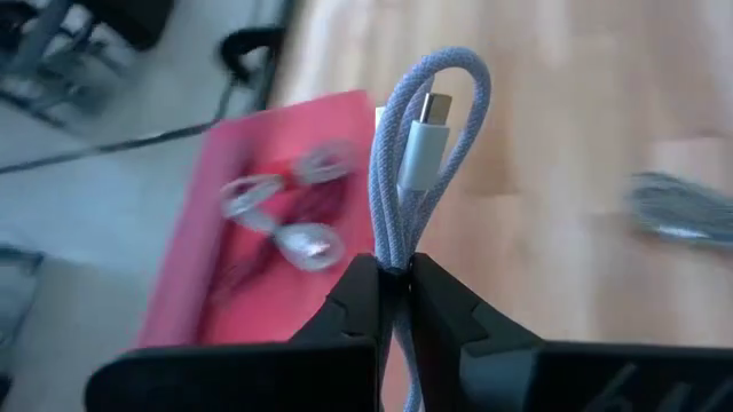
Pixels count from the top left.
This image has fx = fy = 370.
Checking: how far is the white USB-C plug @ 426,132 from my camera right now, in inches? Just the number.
3.7
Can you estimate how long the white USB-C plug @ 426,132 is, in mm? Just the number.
26
